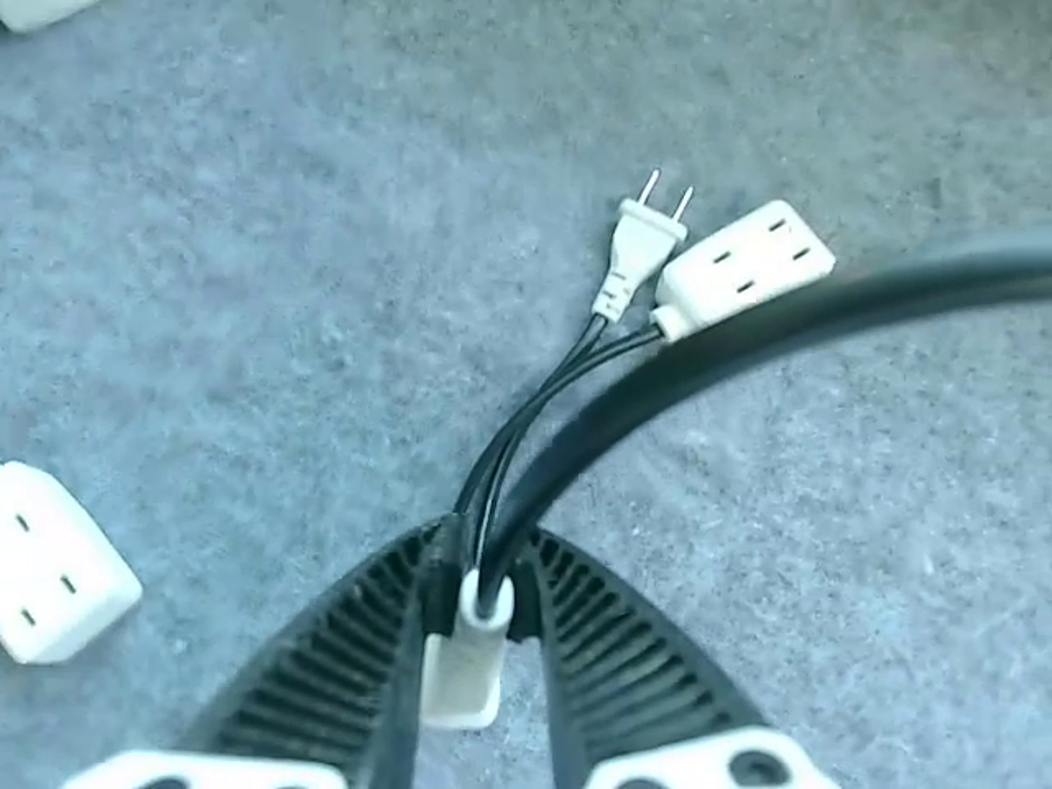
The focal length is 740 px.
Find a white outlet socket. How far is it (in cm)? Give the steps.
Location: (743, 265)
Edge pixels: (656, 299), (812, 233)
Apparent size = √((812 − 656)² + (299 − 233)²) = 169 px
Actual size ≈ 5.2 cm
Depth = focal length × actual size / apparent size = 740 × 5.2 / 169 = 22.8 cm
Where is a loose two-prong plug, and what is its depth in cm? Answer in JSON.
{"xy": [646, 237], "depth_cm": 24.2}
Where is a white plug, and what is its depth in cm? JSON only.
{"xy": [464, 653], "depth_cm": 12.0}
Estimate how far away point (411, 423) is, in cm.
23.1
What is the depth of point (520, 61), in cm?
27.3
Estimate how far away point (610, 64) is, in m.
0.274
